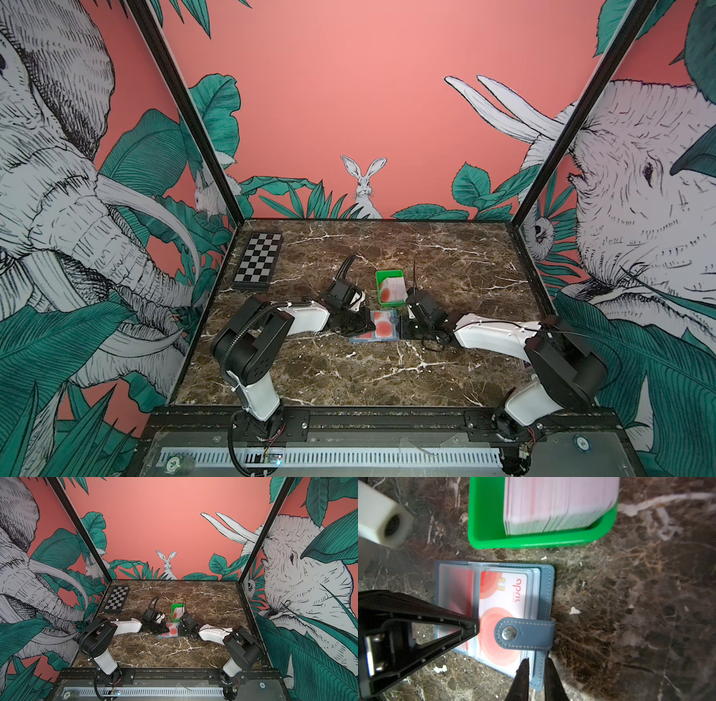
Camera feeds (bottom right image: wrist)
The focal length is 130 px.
1. From the wrist camera view, how far is the holder at column 545, row 593 from the fingertips, in cm? Roughly is fine. Digits only.
5
2. Fingertips to the tray at column 483, row 515, what's the distance, in cm? Roughly is fine. Digits only.
11
